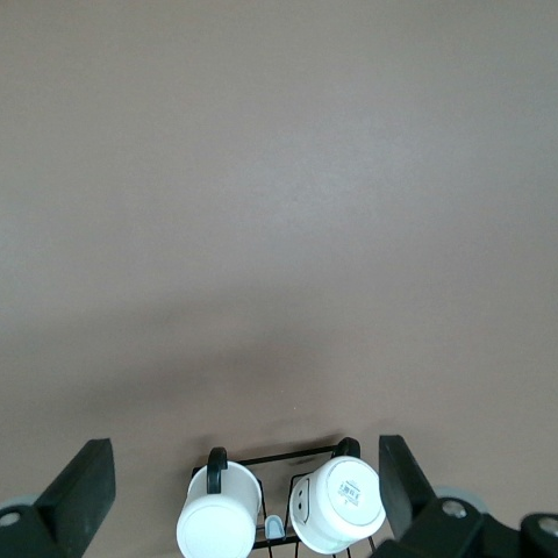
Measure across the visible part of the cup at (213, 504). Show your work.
Actual span ≈ 8.6 cm
Edge pixels: (186, 499), (258, 512)
Apparent span = sqrt((258 - 186)^2 + (512 - 499)^2) = 73 px
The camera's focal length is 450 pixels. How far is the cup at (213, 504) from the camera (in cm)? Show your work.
Depth = focal length * actual span / apparent span = 450 * 8.6 / 73 = 53.0 cm
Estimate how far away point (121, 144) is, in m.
0.587
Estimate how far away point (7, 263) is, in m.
0.605
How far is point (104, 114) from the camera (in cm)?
58.2
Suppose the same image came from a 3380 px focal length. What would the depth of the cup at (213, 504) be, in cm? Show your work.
Depth = focal length * actual span / apparent span = 3380 * 8.6 / 73 = 398.2 cm
